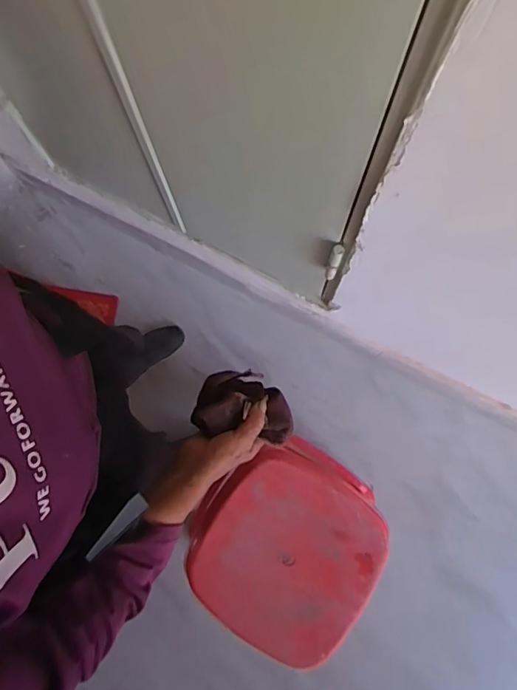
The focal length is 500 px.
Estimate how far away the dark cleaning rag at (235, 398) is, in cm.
59.4
